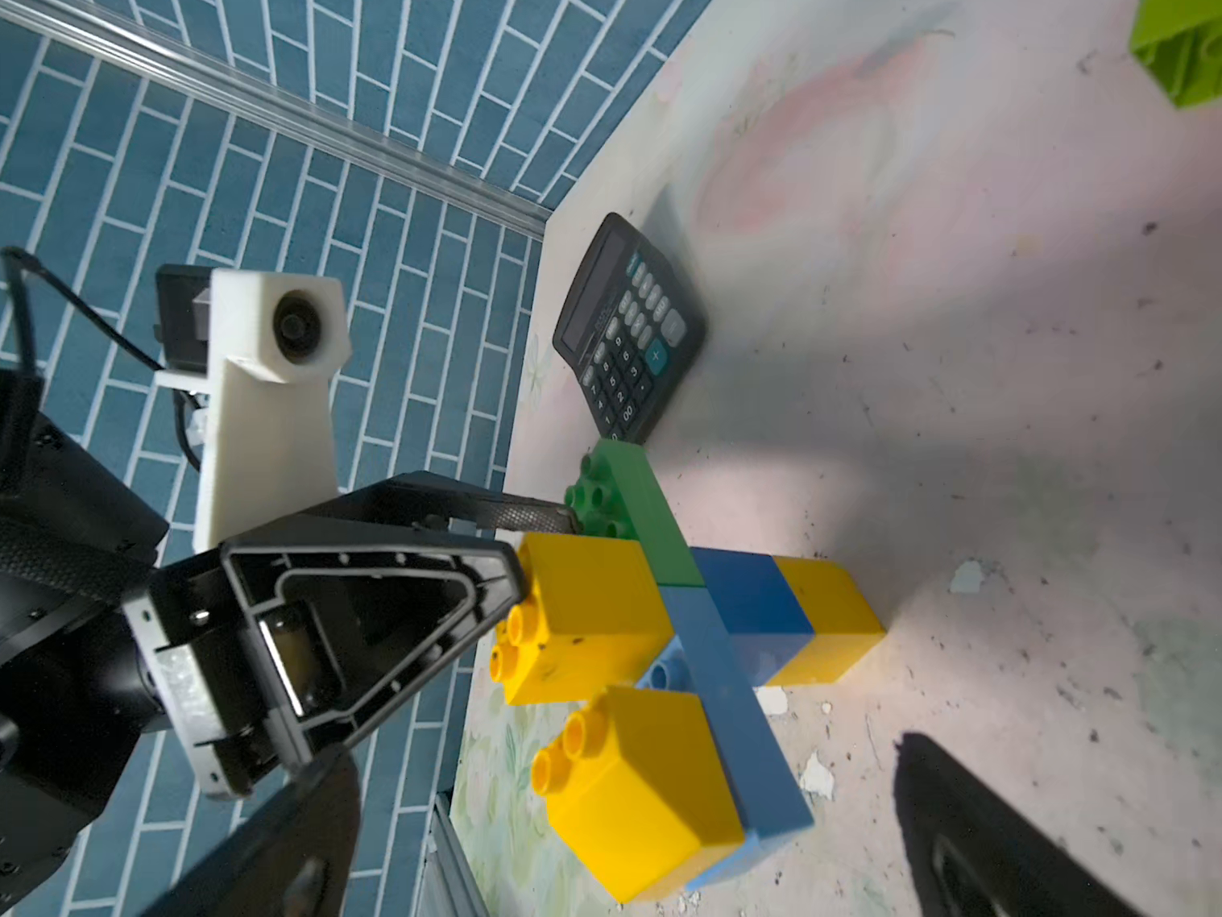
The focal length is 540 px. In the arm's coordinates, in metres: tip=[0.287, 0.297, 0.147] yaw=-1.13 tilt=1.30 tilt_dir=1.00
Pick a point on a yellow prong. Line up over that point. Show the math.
Yellow prong: pixel (585, 611)
Spot straight below the gripper: (1048, 767)
Gap right in the picture ≈ -0.036 m
Gap up in the picture ≈ 0.032 m
Picture right, in the arm's axes = (cos(yaw), sin(yaw)) = (cos(-1.13), sin(-1.13)) = (0.427, -0.904)
Picture up, in the arm's axes = (-sin(yaw), cos(yaw)) = (0.904, 0.427)
Move = gap right * picture right + gap up * picture up = -0.036 * (0.427, -0.904) + 0.032 * (0.904, 0.427) = (0.014, 0.046) m
New position = tip + move = (0.287, 0.297) + (0.014, 0.046) = (0.301, 0.343) m
Distance to move = sqrt(0.014^2 + 0.046^2) = 0.048 m
Lined up before moving (within 0.02 m)? 0.048 >= 0.02, so no
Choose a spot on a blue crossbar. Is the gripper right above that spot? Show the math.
Blue crossbar: pixel (735, 703)
Spot straight below the gripper: (1048, 767)
Gap right in the picture ≈ -0.025 m
Gap up in the picture ≈ 0.012 m
Picture right, in the arm's axes = (cos(yaw), sin(yaw)) = (cos(-1.13), sin(-1.13)) = (0.427, -0.904)
Picture up, in the arm's axes = (-sin(yaw), cos(yaw)) = (0.904, 0.427)
Move = gap right * picture right + gap up * picture up = -0.025 * (0.427, -0.904) + 0.012 * (0.904, 0.427) = (0.000, 0.028) m
New position = tip + move = (0.287, 0.297) + (0.000, 0.028) = (0.287, 0.325) m
Distance to move = sqrt(0.000^2 + 0.028^2) = 0.028 m
Lined up (within 0.02 m)? 0.028 >= 0.02, so no
